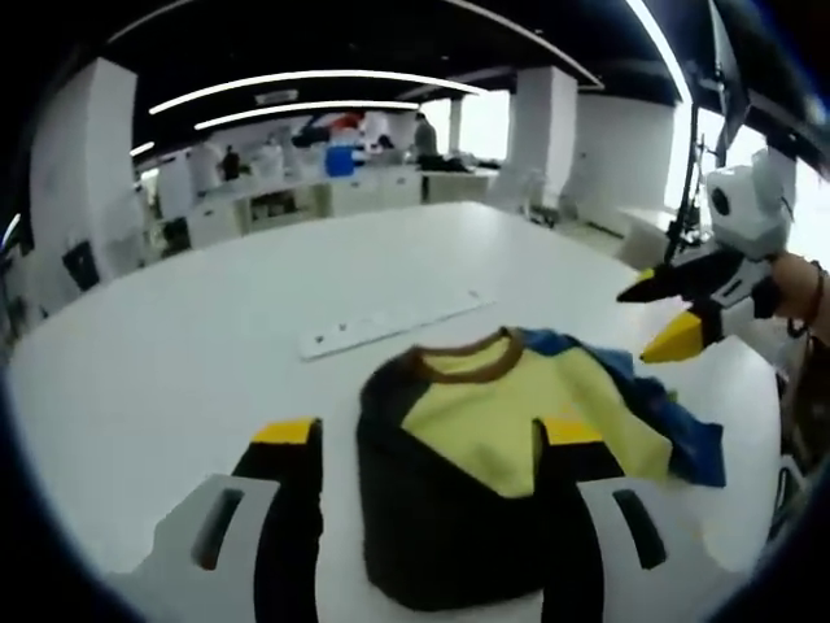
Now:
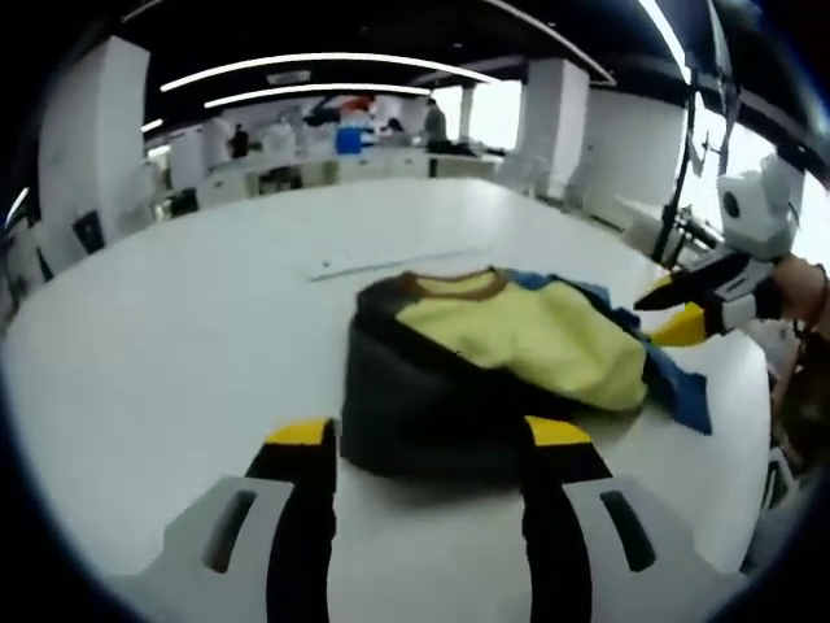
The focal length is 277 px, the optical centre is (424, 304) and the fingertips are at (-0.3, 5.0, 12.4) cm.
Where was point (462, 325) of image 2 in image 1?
[477, 423]
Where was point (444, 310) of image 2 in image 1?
[456, 402]
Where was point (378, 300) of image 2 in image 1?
[383, 399]
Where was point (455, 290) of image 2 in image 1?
[467, 367]
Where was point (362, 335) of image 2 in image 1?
[369, 452]
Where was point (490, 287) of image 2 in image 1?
[505, 359]
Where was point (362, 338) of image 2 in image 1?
[369, 456]
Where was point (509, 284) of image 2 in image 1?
[524, 352]
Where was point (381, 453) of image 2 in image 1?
[407, 593]
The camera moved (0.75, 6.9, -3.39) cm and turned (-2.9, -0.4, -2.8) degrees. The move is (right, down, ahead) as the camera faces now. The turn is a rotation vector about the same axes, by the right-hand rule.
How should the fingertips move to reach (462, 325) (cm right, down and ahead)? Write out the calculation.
Match in image 1: (477, 423)
Lens distortion: too large to triangulate
Depth ≈ 25.9 cm
Right of the camera = (x - centre x) · depth / focal length = (462 - 424) · 25.9 / 277 = 3.6 cm
Down from the camera = (y - centre y) · depth / focal length = (325 - 304) · 25.9 / 277 = 2.0 cm
Offset = (right, down, depth) - fingertips = (3.6, 2.0, 25.9) - (-0.3, 5.0, 12.4) = (3.9, -3.0, 13.5) cm
Between the fingers? no
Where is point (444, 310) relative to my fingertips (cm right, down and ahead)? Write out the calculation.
Match in image 1: (456, 402)
Lens distortion: small
With the camera's turn undone = (456, 402) rotated by (2.9, 0.4, 2.8) degrees = (453, 388)
Disparity in y = 388 - 310 = 78 px
Pixels from centre = 388 - 304 = 84 px
Depth = (focal length · move down - pixels from centre · move ahead) / disparity = (277 · 6.9 - 84 · (-3.39)) / 78 = (1911.3 - (-284.76)) / 78 = 2196.06 / 78 = 28.2 cm
Right of the camera = (x - centre x) · depth / focal length = (444 - 424) · 28.2 / 277 = 2.0 cm
Down from the camera = (y - centre y) · depth / focal length = (310 - 304) · 28.2 / 277 = 0.6 cm
Offset = (right, down, depth) - fingertips = (2.0, 0.6, 28.2) - (-0.3, 5.0, 12.4) = (2.3, -4.4, 15.8) cm
Between the fingers? no
